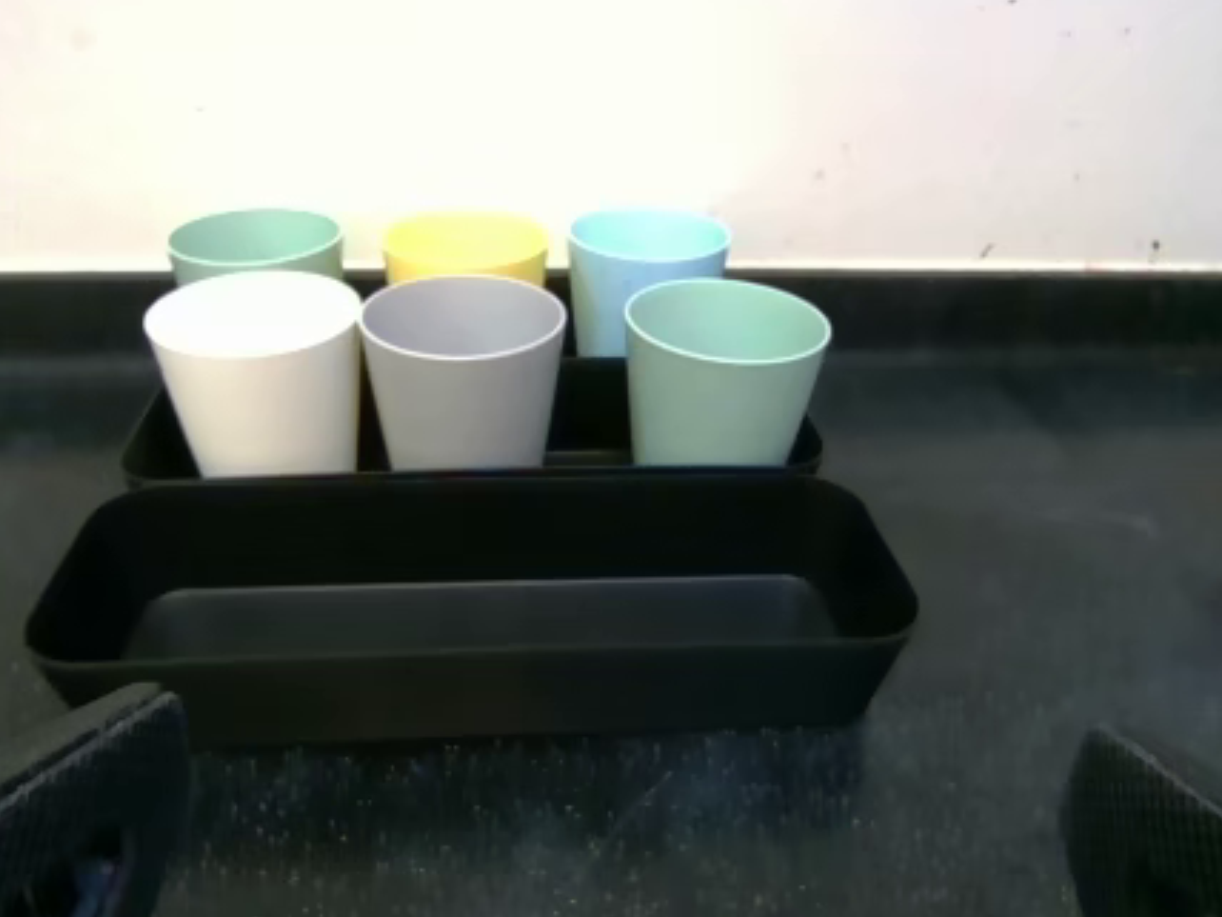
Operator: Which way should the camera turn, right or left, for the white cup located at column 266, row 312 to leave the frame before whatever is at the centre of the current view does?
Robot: Right
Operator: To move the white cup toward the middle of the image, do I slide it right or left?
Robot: Right
